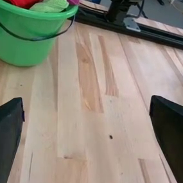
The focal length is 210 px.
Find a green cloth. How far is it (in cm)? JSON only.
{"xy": [47, 2], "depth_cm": 31.6}
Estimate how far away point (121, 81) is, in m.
0.467
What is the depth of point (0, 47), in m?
0.364
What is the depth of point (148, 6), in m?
3.818
